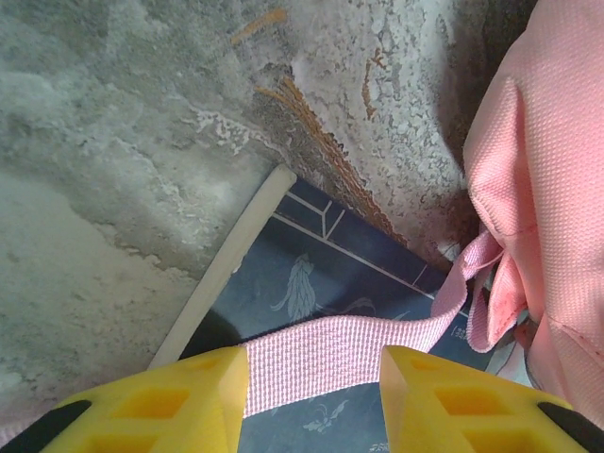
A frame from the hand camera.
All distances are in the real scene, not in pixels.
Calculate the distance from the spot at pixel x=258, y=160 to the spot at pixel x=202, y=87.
20 mm
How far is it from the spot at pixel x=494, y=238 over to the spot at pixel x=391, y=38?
71 mm
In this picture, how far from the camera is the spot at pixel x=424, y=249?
137 mm
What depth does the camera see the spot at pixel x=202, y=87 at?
69 mm
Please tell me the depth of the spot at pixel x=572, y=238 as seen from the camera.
84 mm
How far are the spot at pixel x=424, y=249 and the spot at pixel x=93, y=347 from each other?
108 mm
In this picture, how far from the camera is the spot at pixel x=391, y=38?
88 mm
